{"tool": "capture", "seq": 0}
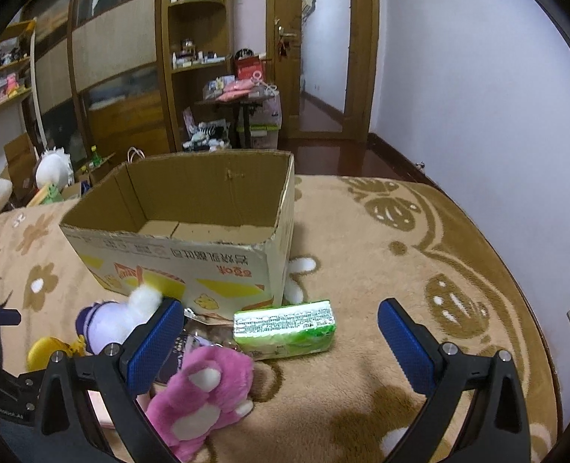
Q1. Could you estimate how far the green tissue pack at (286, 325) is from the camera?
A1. It's 15.6cm away.

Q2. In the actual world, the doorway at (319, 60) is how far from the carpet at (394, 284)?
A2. It comes to 194.1cm.

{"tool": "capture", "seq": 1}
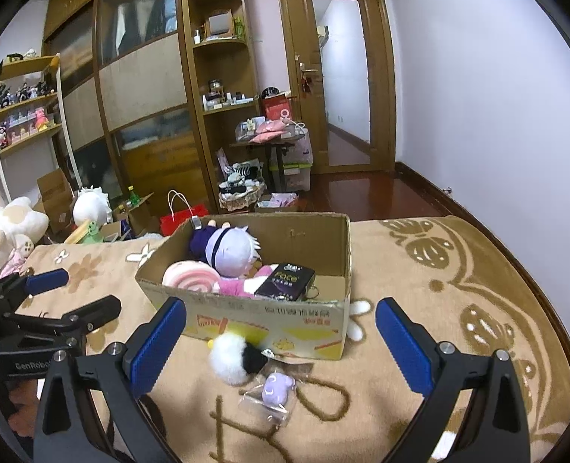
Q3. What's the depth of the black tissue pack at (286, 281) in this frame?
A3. That's 24.7cm.

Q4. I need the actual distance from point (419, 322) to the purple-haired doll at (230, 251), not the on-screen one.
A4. Looks like 26.8cm.

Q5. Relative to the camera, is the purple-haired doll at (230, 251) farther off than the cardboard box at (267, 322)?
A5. yes

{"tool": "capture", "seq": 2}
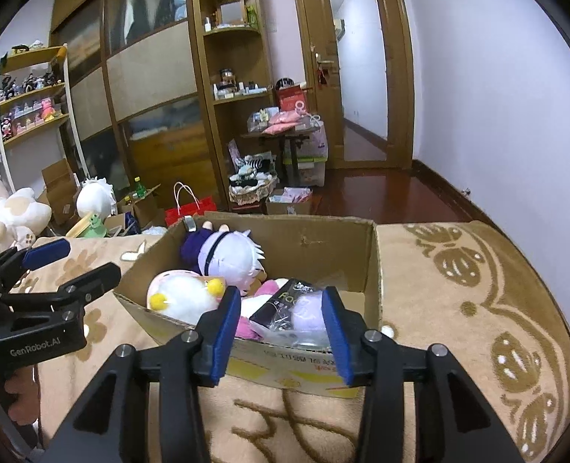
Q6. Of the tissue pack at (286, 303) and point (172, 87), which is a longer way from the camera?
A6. Point (172, 87) sits farther back.

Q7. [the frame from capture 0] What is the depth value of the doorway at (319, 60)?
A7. 150.0cm from the camera.

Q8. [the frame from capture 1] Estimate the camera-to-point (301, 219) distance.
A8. It's about 30.7cm away.

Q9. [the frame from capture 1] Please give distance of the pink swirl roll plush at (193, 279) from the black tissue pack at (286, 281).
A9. ~11.9cm

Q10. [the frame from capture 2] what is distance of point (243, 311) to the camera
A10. The camera is 20.6cm from point (243, 311).

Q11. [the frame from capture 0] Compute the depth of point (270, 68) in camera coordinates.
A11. 145.6cm, roughly.

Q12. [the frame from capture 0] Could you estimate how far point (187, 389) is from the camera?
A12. I'd estimate 10.6cm.

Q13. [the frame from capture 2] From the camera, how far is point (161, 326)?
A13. I'd estimate 17.0cm.

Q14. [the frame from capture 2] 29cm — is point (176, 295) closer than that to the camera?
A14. yes

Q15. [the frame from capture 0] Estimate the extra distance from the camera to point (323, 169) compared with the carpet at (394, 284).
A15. By about 129.5cm.

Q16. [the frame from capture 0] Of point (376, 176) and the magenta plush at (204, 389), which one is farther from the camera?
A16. Point (376, 176) is the farther one.

